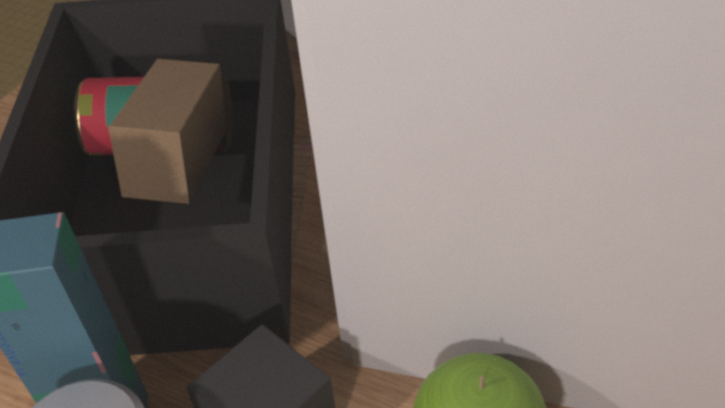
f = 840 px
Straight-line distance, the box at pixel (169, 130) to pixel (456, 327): 234mm.
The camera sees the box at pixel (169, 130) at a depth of 571mm.
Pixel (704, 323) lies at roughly 470mm from the camera.
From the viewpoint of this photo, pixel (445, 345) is 553mm away.
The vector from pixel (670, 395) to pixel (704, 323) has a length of 77mm.
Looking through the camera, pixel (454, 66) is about 392mm away.
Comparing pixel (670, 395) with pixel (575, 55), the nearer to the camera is pixel (575, 55).
